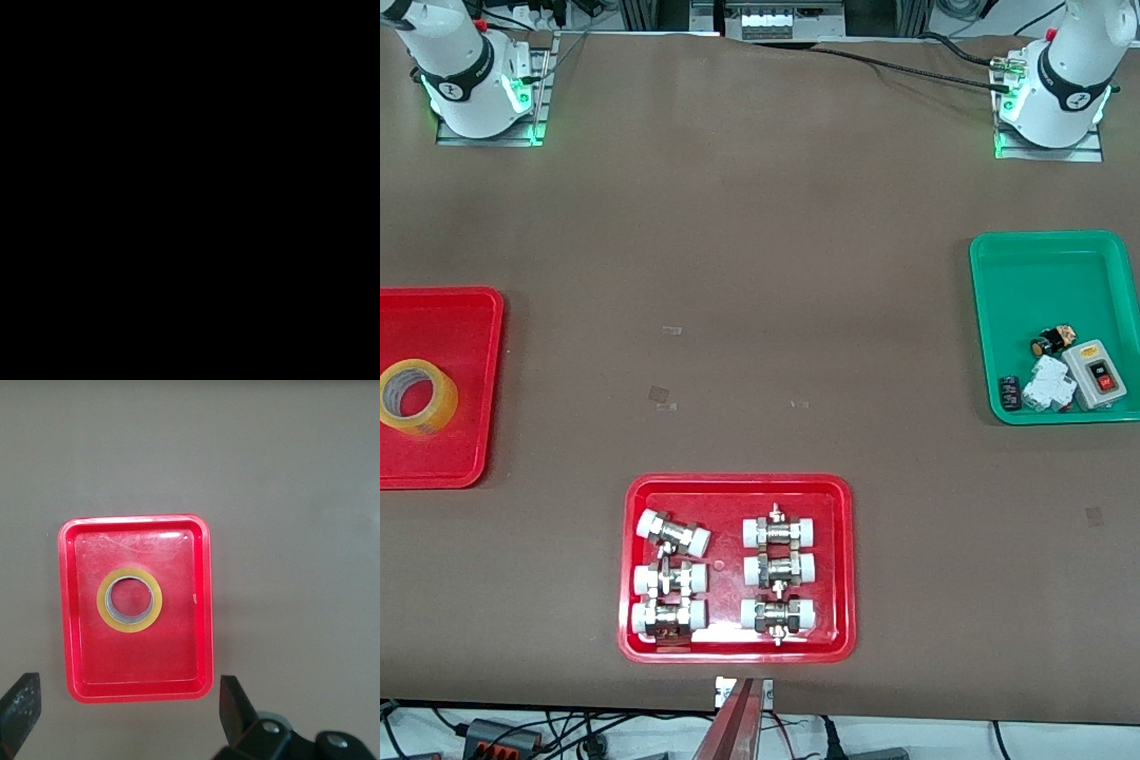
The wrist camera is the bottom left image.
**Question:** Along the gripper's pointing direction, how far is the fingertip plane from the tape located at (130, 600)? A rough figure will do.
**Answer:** 405 mm

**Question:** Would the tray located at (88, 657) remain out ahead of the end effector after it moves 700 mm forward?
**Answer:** no

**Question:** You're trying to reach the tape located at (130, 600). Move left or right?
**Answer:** left

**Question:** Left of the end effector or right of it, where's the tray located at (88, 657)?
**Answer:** left

